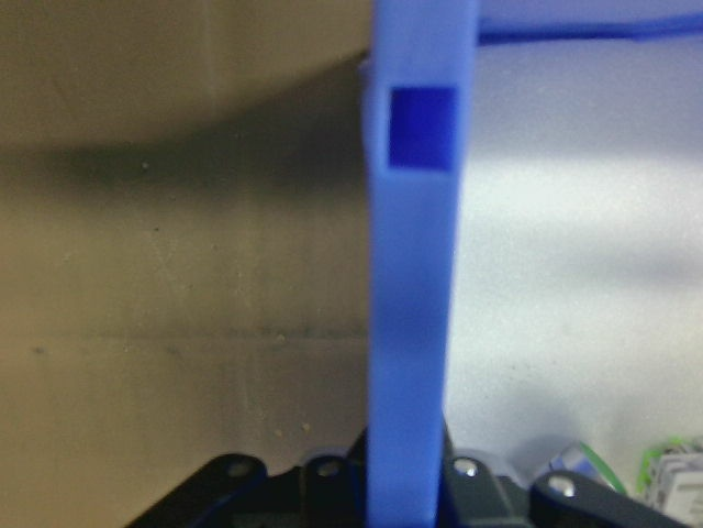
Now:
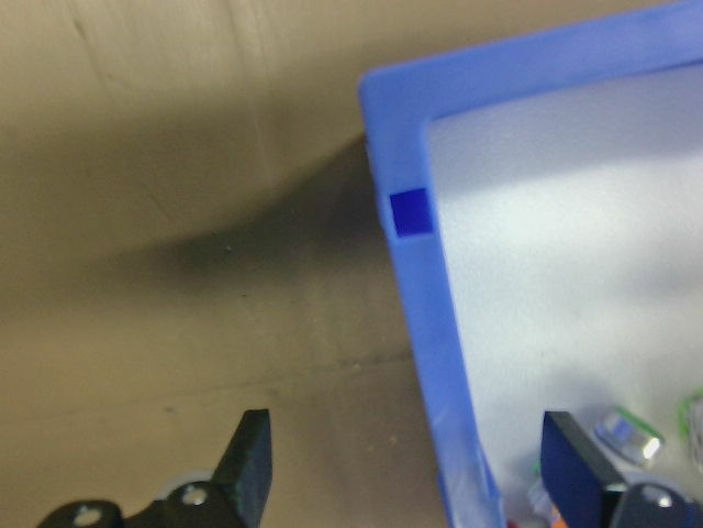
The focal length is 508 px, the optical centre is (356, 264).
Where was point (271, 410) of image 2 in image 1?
[168, 371]
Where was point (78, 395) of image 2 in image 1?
out of view
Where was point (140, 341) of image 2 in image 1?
[9, 258]
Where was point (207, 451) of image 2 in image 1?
[79, 408]
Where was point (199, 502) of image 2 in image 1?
on the gripper
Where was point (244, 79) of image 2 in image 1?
out of view
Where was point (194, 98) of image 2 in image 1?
out of view
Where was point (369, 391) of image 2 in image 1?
[293, 370]
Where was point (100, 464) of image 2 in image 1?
out of view
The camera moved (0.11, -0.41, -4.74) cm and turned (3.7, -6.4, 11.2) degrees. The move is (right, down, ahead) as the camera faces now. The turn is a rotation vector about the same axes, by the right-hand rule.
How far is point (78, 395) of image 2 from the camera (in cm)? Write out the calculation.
Same point in image 1: out of view, so can't triangulate
Estimated depth ≈ 26.2 cm
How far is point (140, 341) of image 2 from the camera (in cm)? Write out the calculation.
Same point in image 1: (9, 258)
Lens distortion: small
Corrected for the turn = (9, 258) rotated by (-3.7, 6.4, -11.2) degrees = (93, 348)
Parallax in x = 93 - 140 = -47 px
Pixels from centre = 93 - 356 = -263 px
Depth = (focal length × move right - pixels from centre × move ahead) / parallax = (508 × 0.11 - (-263) × (-4.74)) / (-47) = (55.88 - 1246.62) / (-47) = -1190.74 / (-47) = 25.3 cm
